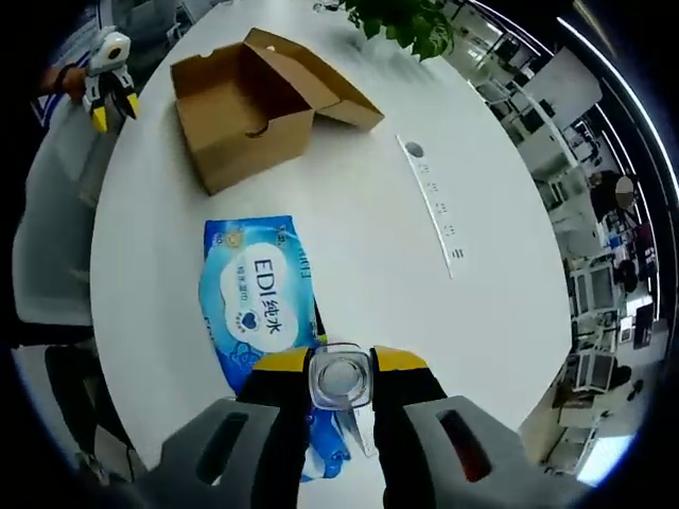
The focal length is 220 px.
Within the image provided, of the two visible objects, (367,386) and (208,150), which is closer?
(367,386)

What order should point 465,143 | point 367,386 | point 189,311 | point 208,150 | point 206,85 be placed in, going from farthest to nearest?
point 465,143 → point 206,85 → point 189,311 → point 208,150 → point 367,386

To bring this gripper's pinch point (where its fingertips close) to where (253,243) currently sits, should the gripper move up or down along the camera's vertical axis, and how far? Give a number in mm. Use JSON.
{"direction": "up", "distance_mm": 63}

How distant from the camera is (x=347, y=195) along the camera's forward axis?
1.029 ft

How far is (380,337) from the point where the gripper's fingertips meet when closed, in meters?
0.16

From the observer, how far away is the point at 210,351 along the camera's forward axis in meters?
0.21

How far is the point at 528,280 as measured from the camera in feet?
1.27

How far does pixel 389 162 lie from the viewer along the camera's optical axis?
0.35 meters

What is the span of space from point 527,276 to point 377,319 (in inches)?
16.31

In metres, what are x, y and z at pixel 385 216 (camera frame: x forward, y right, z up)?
(0.320, 0.066, 0.049)

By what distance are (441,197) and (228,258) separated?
350 mm

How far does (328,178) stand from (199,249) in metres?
0.20

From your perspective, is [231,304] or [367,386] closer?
[367,386]

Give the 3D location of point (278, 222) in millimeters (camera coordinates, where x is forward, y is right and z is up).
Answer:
(232, -67, 31)

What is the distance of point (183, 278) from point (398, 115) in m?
0.49

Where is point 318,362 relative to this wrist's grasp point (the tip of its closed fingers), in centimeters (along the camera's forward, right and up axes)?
(-3.3, -2.1, 0.4)

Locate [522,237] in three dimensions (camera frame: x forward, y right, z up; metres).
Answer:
(0.420, 0.452, 0.034)

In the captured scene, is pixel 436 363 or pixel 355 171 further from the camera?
pixel 355 171

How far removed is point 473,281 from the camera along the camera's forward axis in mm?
333

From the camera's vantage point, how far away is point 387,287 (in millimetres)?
289

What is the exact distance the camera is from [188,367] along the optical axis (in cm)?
19.4

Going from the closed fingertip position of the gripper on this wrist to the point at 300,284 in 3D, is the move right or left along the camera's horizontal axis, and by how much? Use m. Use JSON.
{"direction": "left", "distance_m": 0.053}

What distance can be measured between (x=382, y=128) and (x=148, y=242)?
43.7 centimetres

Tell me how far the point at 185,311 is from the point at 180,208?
137 millimetres

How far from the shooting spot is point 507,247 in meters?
0.39

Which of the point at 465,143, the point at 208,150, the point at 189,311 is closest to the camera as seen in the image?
the point at 208,150

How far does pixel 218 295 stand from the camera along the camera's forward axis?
18.7 cm
